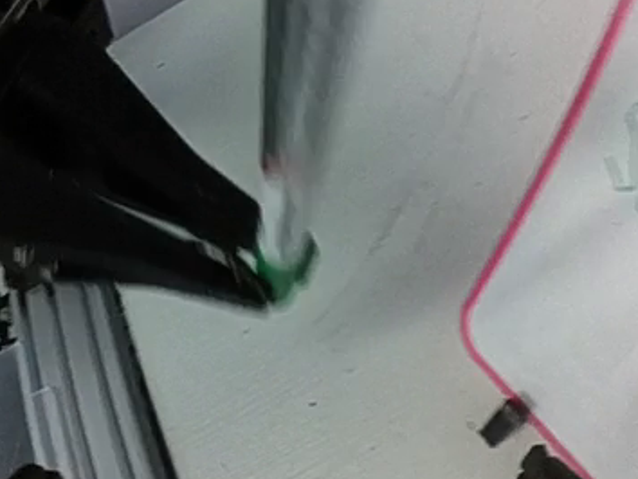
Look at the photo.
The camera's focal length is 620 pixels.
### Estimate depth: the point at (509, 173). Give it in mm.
About 415 mm

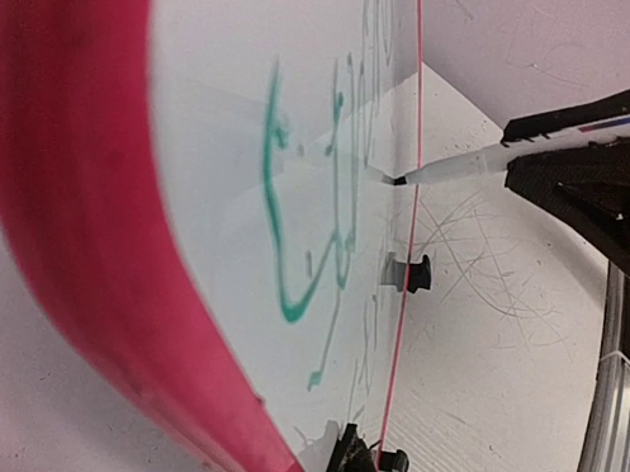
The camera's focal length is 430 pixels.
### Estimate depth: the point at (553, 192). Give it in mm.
About 132 mm

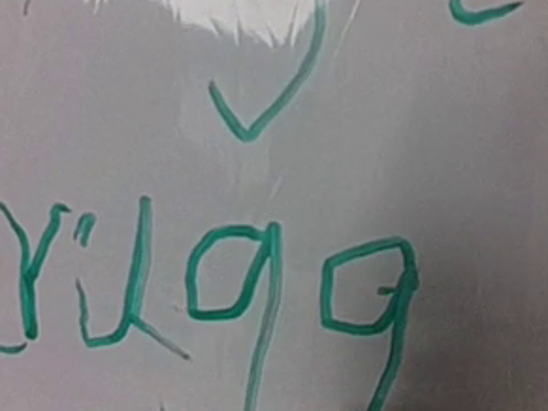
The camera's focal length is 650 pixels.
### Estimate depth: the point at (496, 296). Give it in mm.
About 120 mm

